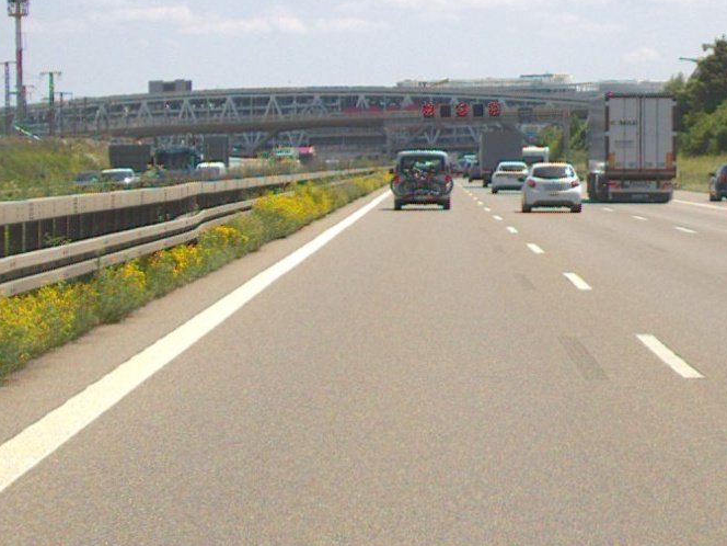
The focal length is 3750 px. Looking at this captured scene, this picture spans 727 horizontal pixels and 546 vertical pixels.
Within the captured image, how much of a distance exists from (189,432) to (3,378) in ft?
11.5

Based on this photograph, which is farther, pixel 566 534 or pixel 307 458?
pixel 307 458

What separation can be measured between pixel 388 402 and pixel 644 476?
4.80 m

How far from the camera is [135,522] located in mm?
15099

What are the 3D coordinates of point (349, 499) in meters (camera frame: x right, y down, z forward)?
(-0.06, 0.97, 16.17)

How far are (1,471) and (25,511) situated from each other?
73.4 inches

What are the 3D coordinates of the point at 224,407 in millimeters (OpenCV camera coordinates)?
(-803, 773, 21757)

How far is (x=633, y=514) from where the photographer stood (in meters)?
15.6

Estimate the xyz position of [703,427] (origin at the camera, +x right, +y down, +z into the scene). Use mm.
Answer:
(1816, 817, 20037)

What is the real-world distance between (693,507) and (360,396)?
713cm

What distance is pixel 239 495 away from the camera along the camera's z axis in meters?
16.3

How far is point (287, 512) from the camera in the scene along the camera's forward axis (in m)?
15.6

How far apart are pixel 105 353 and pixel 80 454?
8.56 metres

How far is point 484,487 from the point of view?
1676 cm

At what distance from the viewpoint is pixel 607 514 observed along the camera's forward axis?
1559 centimetres

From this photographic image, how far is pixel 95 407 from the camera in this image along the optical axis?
21.7m

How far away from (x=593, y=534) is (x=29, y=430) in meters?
5.68

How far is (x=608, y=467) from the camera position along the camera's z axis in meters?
17.7

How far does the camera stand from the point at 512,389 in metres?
23.1
